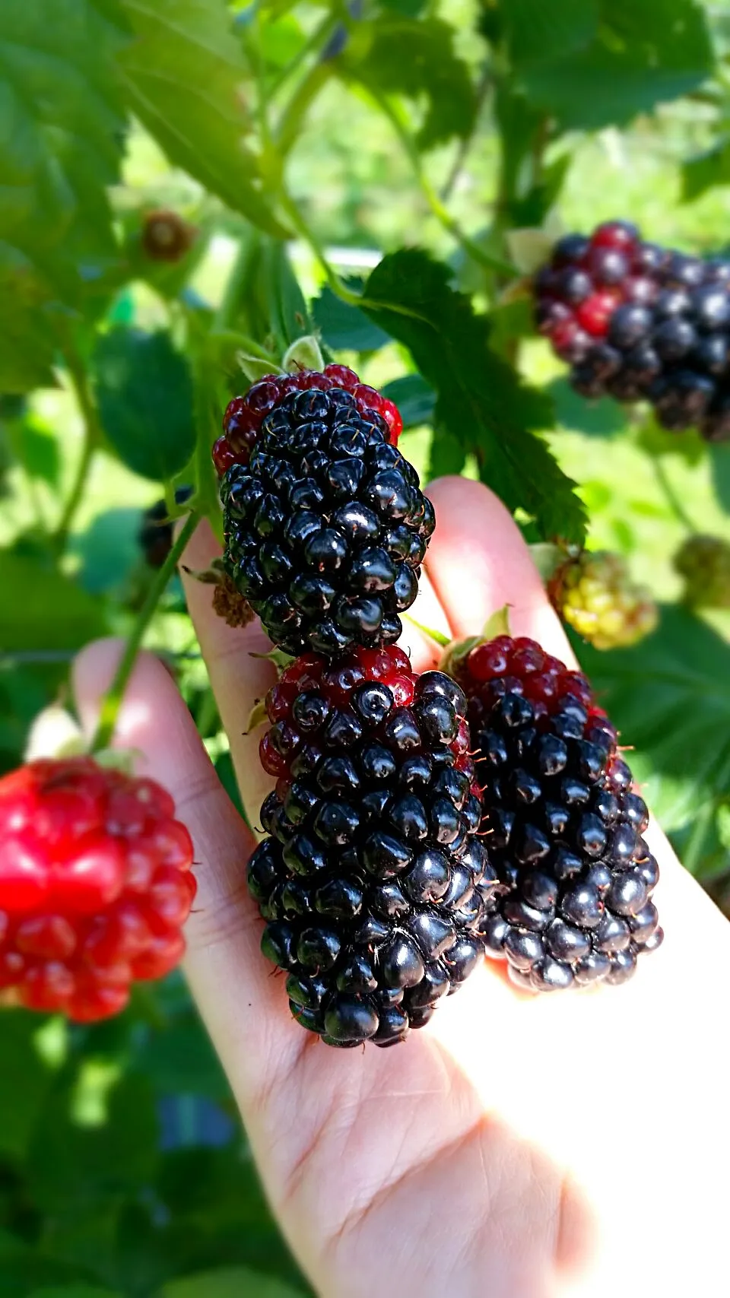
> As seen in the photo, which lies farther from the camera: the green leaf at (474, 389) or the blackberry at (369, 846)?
The green leaf.
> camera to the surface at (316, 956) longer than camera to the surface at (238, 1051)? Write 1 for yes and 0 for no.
0
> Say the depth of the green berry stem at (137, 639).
151 millimetres.
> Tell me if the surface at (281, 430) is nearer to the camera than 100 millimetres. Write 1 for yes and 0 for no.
0
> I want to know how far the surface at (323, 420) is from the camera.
149 millimetres.
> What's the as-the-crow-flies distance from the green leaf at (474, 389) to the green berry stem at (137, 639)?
50 millimetres.
